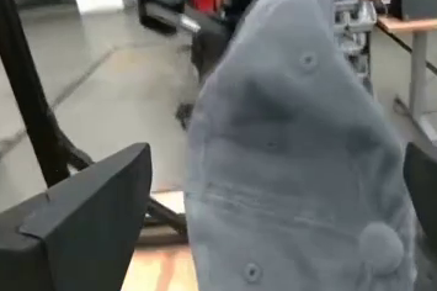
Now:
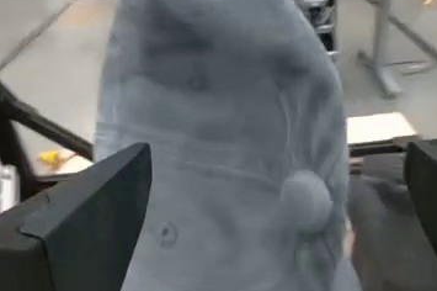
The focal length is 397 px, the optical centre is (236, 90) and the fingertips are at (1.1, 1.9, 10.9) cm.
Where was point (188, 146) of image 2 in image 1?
[267, 199]
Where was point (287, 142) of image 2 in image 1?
[360, 198]
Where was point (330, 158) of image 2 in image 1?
[400, 212]
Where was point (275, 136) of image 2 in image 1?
[347, 193]
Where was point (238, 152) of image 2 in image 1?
[311, 205]
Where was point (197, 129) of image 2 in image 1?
[274, 185]
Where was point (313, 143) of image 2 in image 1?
[383, 200]
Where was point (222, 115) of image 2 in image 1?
[297, 174]
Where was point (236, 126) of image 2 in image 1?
[310, 183]
